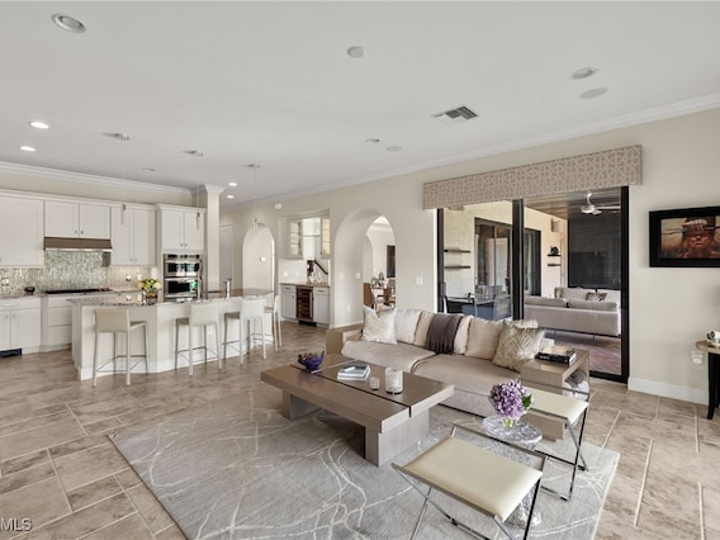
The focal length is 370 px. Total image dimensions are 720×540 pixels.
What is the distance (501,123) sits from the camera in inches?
168

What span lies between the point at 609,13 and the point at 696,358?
332cm

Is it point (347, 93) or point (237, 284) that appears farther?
point (237, 284)

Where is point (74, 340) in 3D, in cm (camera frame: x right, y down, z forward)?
(-381, 94, 486)

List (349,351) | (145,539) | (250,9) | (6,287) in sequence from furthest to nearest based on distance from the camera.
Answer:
(6,287), (349,351), (250,9), (145,539)

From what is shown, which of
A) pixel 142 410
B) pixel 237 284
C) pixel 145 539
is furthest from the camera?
pixel 237 284

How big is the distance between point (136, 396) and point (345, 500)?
113 inches

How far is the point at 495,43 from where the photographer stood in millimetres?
2700

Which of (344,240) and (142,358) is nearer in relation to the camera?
(142,358)

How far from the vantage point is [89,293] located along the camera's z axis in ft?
20.4

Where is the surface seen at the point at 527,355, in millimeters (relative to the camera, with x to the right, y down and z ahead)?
(1534, 784, 3471)

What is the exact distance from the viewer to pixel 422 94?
11.5 feet

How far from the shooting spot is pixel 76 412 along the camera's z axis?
11.5 feet

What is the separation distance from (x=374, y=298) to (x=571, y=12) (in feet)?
24.5

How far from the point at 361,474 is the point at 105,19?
339 cm

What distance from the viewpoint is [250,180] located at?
22.8ft

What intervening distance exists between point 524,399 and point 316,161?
458 centimetres

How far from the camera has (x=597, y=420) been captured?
11.2ft

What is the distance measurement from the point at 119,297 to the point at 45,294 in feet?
4.85

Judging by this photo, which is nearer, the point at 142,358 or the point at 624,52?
the point at 624,52

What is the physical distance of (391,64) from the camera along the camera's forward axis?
2930 mm

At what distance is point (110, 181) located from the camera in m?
6.69

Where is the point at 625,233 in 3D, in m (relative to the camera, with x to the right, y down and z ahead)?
(2.93, -0.40, 4.22)
